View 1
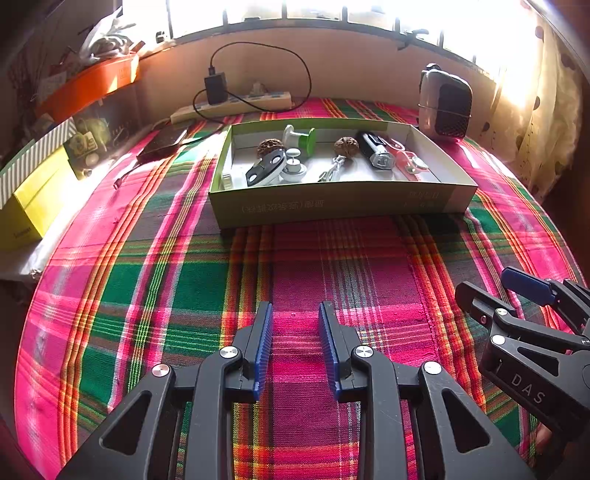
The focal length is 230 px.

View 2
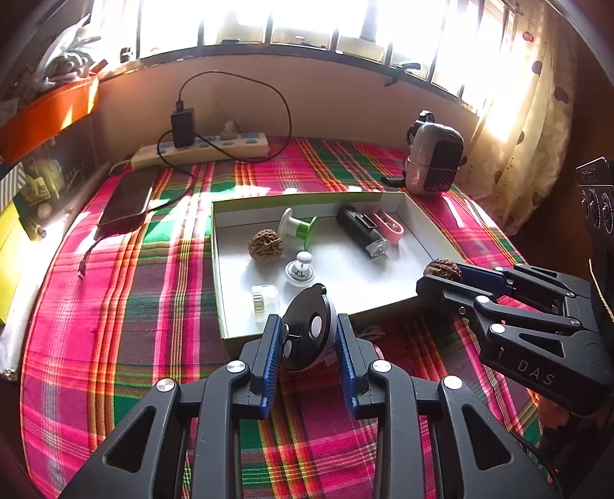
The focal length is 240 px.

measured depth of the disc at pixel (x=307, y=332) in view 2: 11.3 cm
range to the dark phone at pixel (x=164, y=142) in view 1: 28.0 cm
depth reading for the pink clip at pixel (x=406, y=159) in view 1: 21.2 cm
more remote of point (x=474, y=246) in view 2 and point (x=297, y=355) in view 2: Point (x=474, y=246) in view 2
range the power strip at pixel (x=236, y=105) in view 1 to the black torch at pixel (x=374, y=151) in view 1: 30.9 cm
